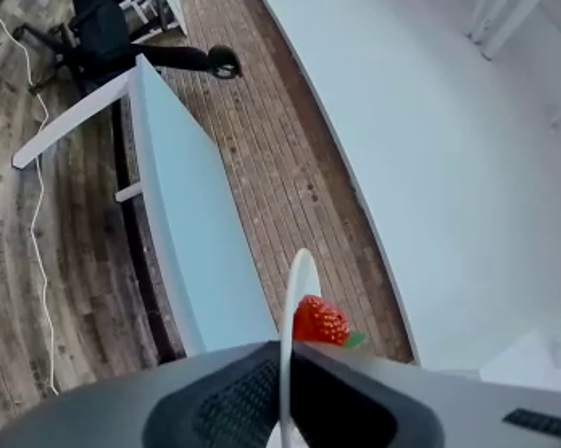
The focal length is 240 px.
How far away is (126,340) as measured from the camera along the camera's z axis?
1.06m

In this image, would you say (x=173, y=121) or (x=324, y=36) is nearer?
(x=173, y=121)

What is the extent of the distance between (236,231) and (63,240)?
826mm

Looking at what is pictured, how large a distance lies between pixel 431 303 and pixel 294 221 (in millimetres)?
822

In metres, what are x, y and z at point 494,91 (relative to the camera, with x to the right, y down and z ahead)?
(1.394, -0.881, 1.162)

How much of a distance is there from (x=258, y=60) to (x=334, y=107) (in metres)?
0.71

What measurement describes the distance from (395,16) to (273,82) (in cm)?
102.2

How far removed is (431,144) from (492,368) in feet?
3.79

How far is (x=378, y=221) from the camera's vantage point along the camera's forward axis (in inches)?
44.49

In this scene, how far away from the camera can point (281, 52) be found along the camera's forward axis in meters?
1.48

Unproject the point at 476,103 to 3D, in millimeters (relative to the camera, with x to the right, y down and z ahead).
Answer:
(1200, -746, 1162)

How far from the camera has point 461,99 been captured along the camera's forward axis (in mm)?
1175

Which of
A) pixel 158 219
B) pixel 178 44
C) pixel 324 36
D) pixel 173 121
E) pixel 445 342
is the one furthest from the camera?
pixel 178 44

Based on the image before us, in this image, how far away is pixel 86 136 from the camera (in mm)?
1217

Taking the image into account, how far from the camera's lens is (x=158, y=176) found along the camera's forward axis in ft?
1.88

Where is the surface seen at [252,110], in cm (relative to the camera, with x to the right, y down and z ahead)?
(-17.7, -70.9, 143.2)

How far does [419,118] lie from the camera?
1181 mm

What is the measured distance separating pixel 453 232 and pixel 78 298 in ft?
5.97

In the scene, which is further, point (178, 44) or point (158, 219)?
point (178, 44)

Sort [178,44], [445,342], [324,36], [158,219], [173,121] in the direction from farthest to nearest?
[178,44] → [324,36] → [445,342] → [173,121] → [158,219]

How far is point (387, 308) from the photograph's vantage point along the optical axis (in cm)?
119.5

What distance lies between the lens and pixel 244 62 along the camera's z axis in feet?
4.92
